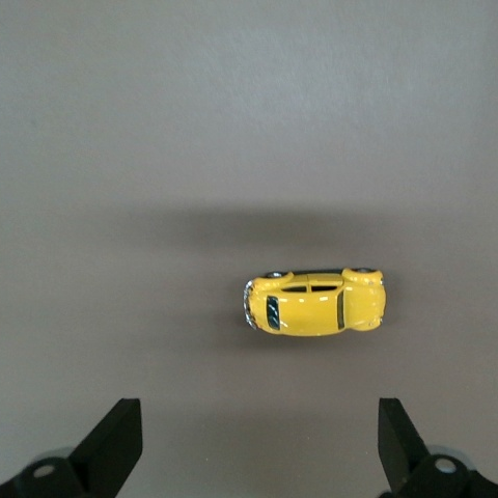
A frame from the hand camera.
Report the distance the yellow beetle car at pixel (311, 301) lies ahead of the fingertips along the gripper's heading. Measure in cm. 12.8cm
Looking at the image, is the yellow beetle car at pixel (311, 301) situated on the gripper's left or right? Right
